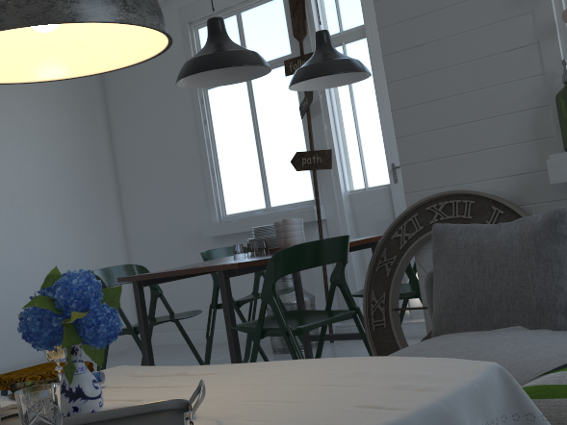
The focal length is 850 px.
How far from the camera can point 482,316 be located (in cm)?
351

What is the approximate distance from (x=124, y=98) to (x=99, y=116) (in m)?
0.39

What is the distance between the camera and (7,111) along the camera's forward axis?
8.75m

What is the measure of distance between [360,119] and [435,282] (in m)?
3.99

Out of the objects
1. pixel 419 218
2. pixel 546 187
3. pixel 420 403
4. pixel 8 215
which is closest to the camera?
pixel 420 403

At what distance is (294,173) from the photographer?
8.11 metres

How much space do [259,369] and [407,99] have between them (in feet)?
7.98

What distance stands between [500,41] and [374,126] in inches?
133

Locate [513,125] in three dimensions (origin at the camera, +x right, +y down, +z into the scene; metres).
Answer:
(1.10, -0.42, 4.09)

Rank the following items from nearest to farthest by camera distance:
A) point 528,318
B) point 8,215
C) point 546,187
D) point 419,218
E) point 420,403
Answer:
point 420,403 < point 528,318 < point 546,187 < point 419,218 < point 8,215

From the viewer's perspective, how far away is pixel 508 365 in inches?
113

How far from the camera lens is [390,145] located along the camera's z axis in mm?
7296

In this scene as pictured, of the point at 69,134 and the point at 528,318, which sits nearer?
the point at 528,318

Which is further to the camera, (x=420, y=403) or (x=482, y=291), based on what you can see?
(x=482, y=291)

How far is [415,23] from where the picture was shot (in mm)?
4384

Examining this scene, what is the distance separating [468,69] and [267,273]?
144 centimetres

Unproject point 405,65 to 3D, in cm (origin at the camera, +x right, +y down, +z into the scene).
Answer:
(64, -77, 444)

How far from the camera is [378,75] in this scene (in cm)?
731

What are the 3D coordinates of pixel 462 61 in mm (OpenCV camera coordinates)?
(889, -754, 4233)

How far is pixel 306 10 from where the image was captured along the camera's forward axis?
7.75 m

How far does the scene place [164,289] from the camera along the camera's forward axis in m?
9.36

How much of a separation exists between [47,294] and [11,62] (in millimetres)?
708

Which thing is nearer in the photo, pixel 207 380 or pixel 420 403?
pixel 420 403
